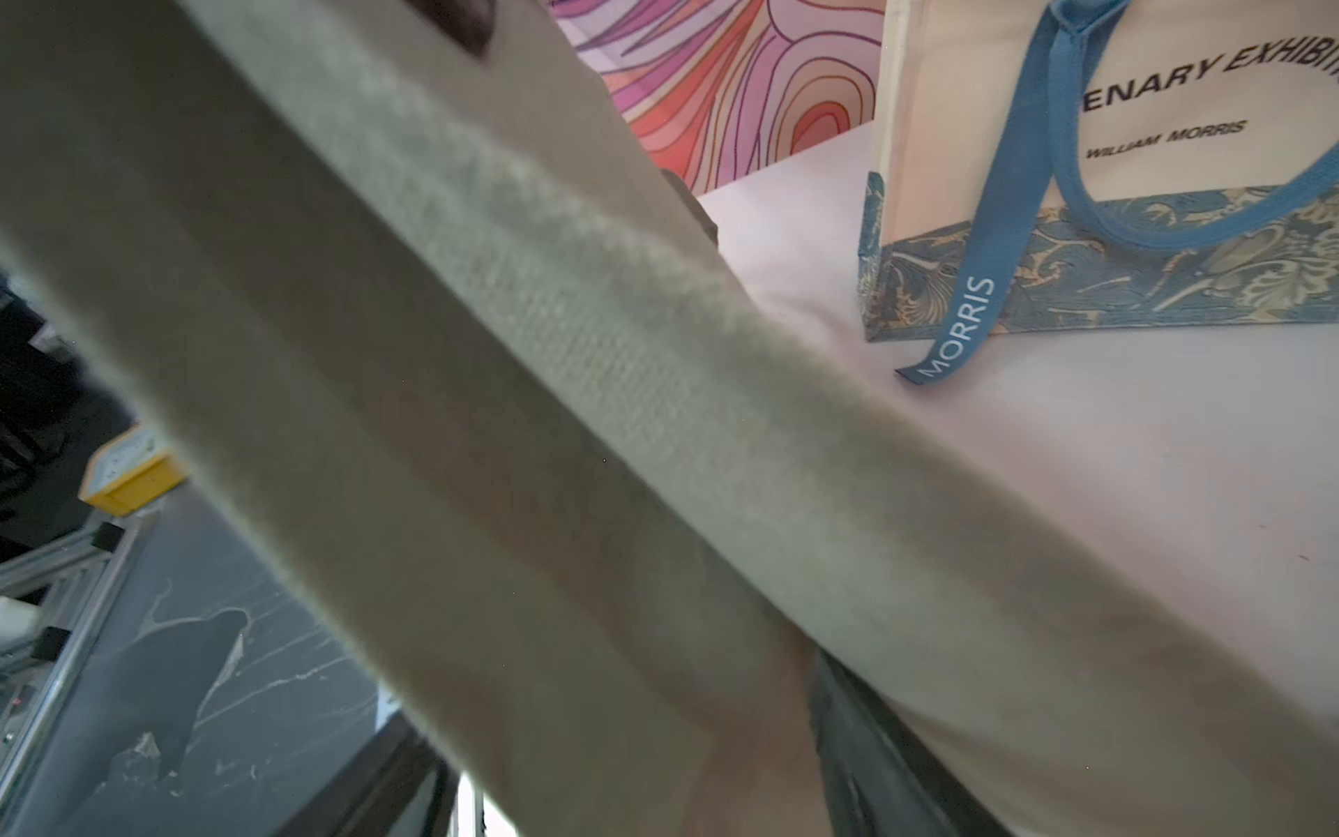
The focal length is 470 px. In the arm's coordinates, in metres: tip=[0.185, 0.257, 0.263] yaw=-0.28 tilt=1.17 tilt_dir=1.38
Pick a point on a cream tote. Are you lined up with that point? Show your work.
Cream tote: at (1016, 109)
Going straight down, the gripper lands at: (738, 788)
Error right in the image ≈ 0.227 m
Error up in the image ≈ 0.312 m
Image right, in the arm's axes = (cos(yaw), sin(yaw)) = (cos(-0.28), sin(-0.28)) = (0.961, -0.276)
Image up, in the arm's axes = (-sin(yaw), cos(yaw)) = (0.276, 0.961)
Move = error right * image right + error up * image up = 0.227 * (0.961, -0.276) + 0.312 * (0.276, 0.961) = (0.304, 0.237) m
Target = tip + move = (0.185, 0.257) + (0.304, 0.237) = (0.489, 0.494) m
Length of the move = sqrt(0.304^2 + 0.237^2) = 0.385 m
Lined up (within 0.02 m)? 0.385 >= 0.02, so no
